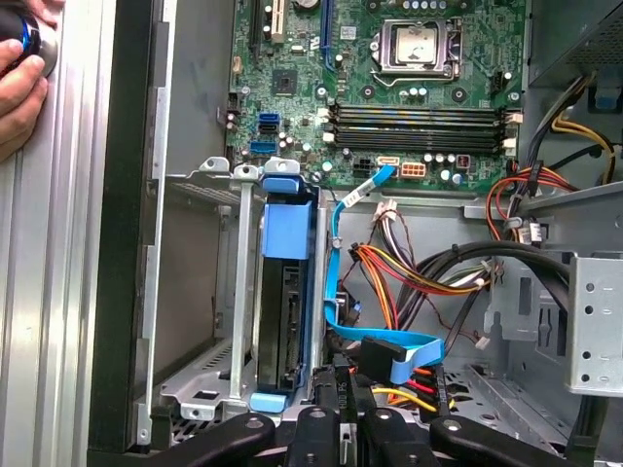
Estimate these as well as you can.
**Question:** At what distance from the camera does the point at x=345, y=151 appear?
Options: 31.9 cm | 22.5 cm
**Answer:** 31.9 cm

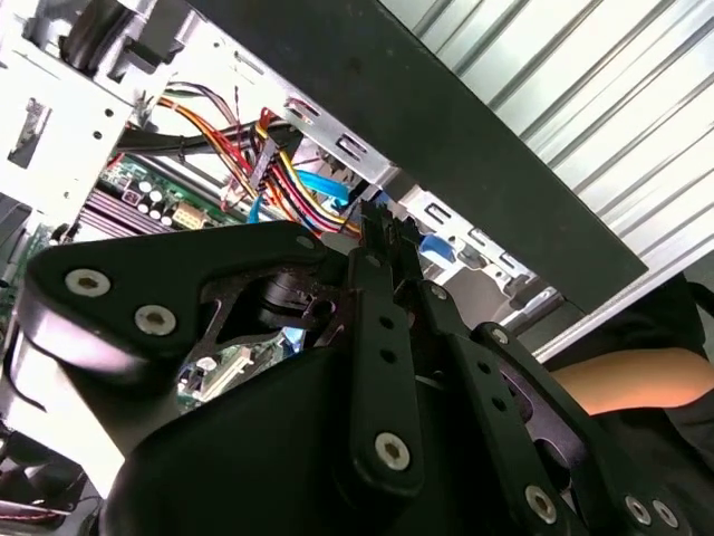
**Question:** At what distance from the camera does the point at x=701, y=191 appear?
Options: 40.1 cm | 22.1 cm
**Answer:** 40.1 cm

